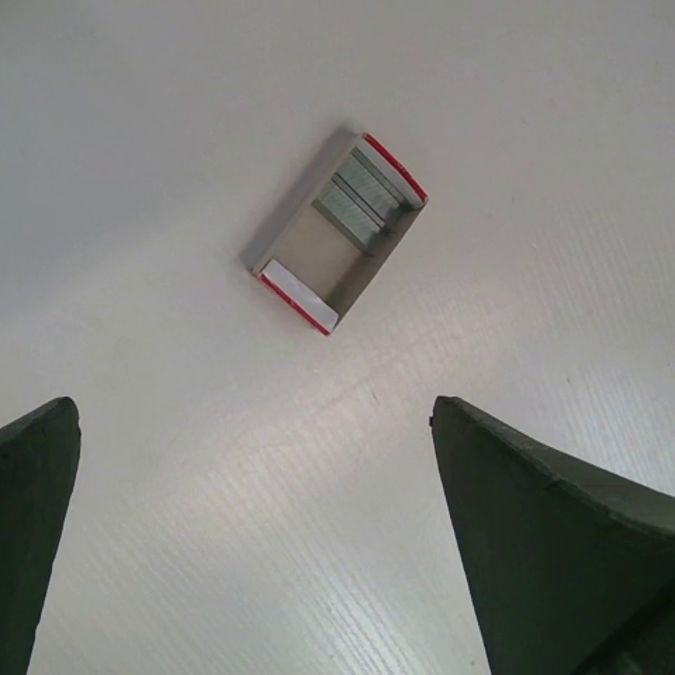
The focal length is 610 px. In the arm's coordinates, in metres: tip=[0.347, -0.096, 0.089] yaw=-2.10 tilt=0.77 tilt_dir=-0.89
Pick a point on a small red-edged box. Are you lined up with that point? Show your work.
Small red-edged box: at (331, 249)
Going straight down, the gripper lands at: (186, 354)
Gap right in the picture ≈ 0.058 m
Gap up in the picture ≈ 0.038 m
Picture right, in the arm's axes = (cos(yaw), sin(yaw)) = (cos(-2.10), sin(-2.10)) = (-0.505, -0.863)
Picture up, in the arm's axes = (-sin(yaw), cos(yaw)) = (0.863, -0.505)
Move = gap right · picture right + gap up · picture up = 0.058 · (-0.505, -0.863) + 0.038 · (0.863, -0.505) = (0.004, -0.069) m
Goal = tip + move = (0.347, -0.096) + (0.004, -0.069) = (0.351, -0.165) m
Length of the move = √(0.004² + (-0.069)²) = 0.069 m
Lined up (within 0.02 m)? 0.069 ≥ 0.02, so no
